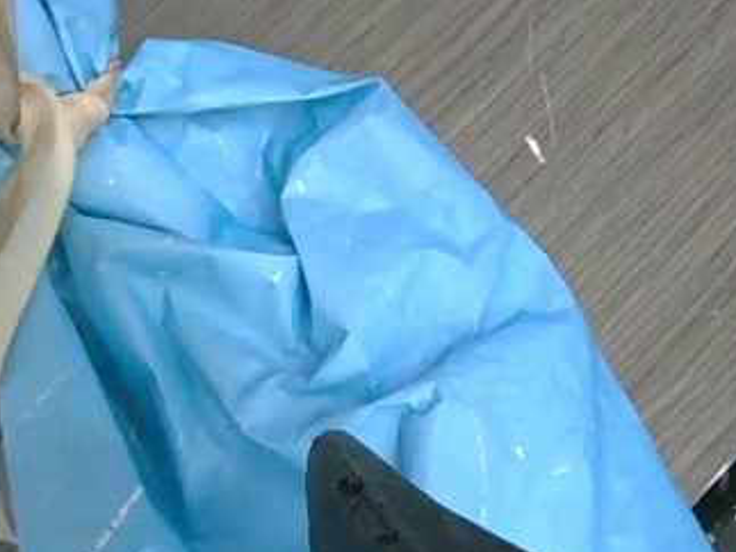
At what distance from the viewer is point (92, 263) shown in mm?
197

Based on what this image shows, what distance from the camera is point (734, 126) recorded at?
301 mm

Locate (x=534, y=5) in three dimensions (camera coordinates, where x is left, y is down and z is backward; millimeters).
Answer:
(-44, -75, -293)

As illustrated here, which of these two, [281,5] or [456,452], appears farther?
[281,5]

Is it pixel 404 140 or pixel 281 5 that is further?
pixel 281 5

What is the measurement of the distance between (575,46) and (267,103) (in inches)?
4.53

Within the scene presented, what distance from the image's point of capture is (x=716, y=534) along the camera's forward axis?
27.8cm

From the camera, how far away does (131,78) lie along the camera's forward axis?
0.21 m

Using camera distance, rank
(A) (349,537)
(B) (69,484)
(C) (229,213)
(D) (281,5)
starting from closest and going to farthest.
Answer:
(A) (349,537)
(B) (69,484)
(C) (229,213)
(D) (281,5)

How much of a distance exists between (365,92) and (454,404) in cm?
7.1

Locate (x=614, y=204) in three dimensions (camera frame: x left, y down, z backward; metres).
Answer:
(-0.065, -0.019, -0.289)

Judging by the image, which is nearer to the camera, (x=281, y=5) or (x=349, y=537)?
(x=349, y=537)

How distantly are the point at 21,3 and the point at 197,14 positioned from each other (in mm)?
72

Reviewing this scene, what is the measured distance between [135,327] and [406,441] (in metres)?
0.06

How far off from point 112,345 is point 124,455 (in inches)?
0.94

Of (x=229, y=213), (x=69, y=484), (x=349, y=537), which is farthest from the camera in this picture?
(x=229, y=213)

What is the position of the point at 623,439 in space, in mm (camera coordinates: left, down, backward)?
(-52, 34, -219)

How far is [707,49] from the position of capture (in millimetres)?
303

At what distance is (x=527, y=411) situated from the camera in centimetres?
20.0

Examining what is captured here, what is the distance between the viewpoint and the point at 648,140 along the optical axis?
0.29 m

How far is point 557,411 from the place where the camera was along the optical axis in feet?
0.67

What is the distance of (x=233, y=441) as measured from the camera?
19.3 cm

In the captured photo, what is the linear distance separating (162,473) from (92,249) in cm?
4.8
